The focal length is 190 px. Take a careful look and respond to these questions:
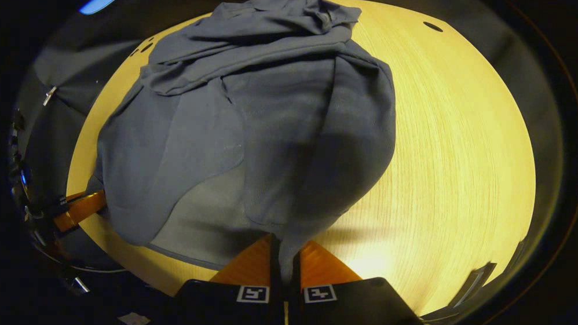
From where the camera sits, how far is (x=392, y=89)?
148mm

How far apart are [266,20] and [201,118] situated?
18.4 cm

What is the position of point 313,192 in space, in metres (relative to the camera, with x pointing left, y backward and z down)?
(-0.018, -0.136, 0.026)

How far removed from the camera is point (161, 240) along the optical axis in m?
0.146

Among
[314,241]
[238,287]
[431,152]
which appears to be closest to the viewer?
[238,287]

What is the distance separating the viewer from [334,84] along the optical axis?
166mm

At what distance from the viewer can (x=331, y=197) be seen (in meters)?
0.133

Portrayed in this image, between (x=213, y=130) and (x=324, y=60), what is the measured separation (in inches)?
6.36

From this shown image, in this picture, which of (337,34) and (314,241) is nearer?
(314,241)

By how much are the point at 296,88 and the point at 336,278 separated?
0.187 m

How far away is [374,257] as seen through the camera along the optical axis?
0.127 meters

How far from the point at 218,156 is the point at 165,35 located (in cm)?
62.0

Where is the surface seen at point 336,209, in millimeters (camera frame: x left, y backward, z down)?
(-35, -131, 39)

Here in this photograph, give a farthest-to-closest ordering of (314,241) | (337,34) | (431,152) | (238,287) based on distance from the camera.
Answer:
(337,34), (431,152), (314,241), (238,287)

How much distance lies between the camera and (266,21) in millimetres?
189

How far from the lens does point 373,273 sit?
121 mm

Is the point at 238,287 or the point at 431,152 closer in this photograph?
the point at 238,287

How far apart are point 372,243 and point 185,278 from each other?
0.601ft

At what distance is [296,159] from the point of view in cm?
15.2

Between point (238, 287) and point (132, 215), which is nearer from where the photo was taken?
point (238, 287)

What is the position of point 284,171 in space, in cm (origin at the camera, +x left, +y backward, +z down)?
(0.3, -15.0, 0.8)

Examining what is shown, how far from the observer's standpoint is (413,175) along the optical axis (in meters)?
0.144

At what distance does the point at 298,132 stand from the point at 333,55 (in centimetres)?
13.1
